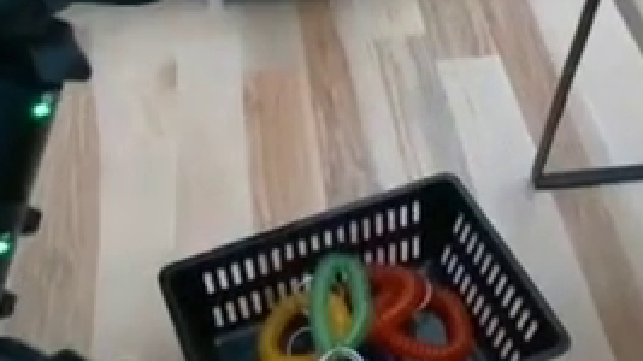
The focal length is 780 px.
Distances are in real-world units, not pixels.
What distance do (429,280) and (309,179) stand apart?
10.4cm

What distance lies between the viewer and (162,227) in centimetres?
44.8

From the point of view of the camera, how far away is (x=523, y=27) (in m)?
0.570

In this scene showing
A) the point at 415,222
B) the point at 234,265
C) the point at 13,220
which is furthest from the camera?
the point at 415,222

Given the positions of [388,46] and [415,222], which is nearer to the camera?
[415,222]

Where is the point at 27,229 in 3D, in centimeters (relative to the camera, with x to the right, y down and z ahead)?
(-12.3, 2.1, 32.8)

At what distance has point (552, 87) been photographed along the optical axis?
0.524 meters

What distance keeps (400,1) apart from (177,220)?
0.252 m

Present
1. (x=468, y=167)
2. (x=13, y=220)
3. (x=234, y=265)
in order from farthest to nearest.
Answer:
(x=468, y=167), (x=234, y=265), (x=13, y=220)

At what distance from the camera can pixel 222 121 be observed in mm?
508

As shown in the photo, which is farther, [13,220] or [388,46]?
[388,46]

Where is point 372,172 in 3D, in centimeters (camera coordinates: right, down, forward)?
(3.1, -0.4, 47.6)

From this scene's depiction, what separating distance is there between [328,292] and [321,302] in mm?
11

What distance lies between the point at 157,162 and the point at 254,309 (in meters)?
0.135

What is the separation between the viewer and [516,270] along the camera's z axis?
353 millimetres

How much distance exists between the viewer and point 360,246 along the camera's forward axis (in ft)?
1.306

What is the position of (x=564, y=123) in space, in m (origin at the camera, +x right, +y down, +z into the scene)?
(0.154, -0.035, 0.500)

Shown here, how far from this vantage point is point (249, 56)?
55.1 centimetres

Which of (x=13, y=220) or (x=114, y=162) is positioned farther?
(x=114, y=162)

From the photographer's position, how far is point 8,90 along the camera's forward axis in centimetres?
28.0

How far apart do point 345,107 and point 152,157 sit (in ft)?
0.417

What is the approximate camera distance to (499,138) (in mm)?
493

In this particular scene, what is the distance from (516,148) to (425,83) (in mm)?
81
